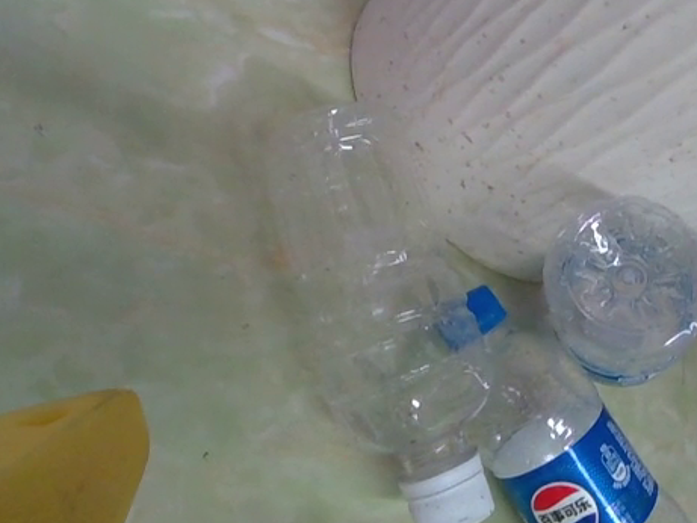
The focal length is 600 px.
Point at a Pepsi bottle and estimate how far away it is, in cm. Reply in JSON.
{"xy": [578, 484], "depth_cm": 23.4}
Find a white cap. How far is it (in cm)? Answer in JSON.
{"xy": [451, 502], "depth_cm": 20.5}
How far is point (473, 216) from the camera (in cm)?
29.5
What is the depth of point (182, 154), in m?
0.243
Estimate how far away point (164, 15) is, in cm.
26.5
